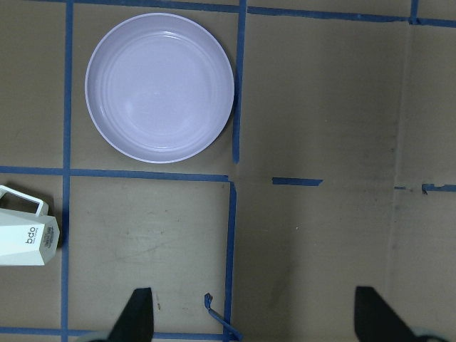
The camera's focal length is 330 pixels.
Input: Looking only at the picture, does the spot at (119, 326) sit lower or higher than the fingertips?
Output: In the picture, the spot at (119, 326) appears lower than the fingertips.
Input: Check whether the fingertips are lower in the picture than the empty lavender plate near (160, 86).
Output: Yes.
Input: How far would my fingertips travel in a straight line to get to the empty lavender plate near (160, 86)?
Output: 36.9 cm, roughly.
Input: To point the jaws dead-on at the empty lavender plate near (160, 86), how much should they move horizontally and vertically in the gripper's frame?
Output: It's 11.0 cm to the left and 14.5 cm up.
